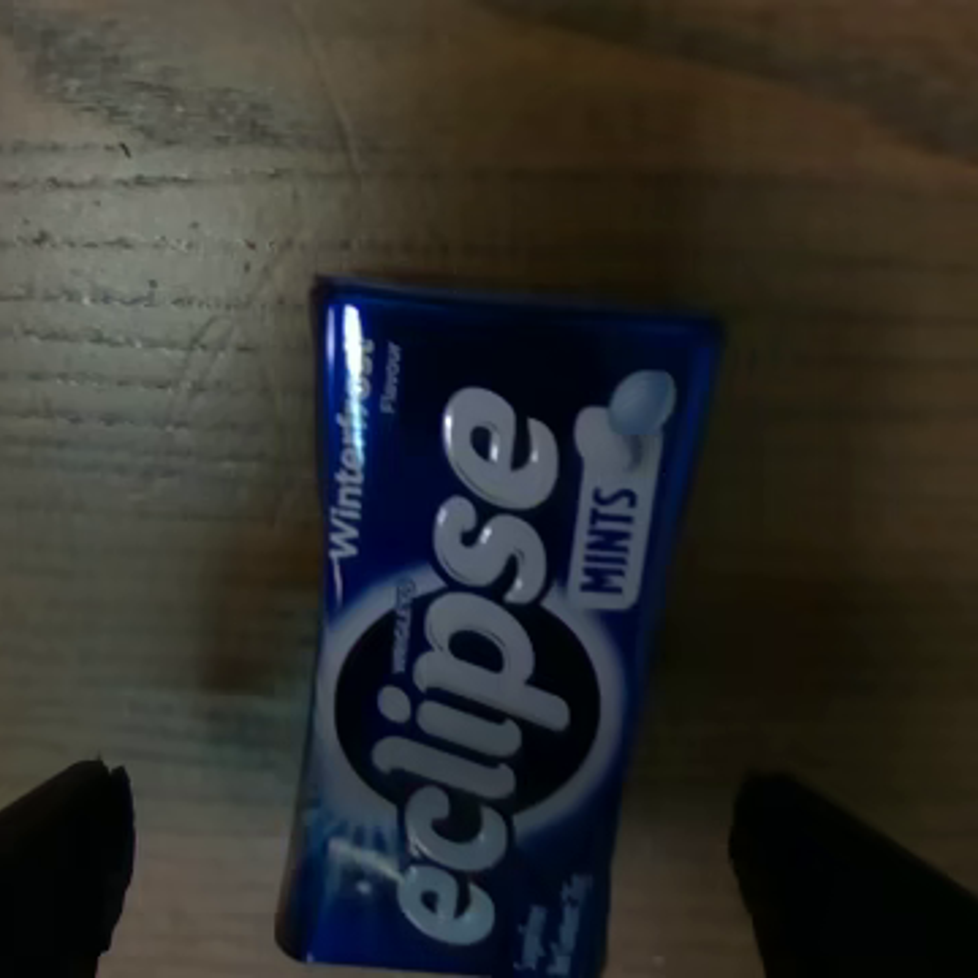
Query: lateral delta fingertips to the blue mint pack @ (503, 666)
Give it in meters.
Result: Right by 0.006 m
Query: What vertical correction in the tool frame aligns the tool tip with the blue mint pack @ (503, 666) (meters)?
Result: Up by 0.019 m
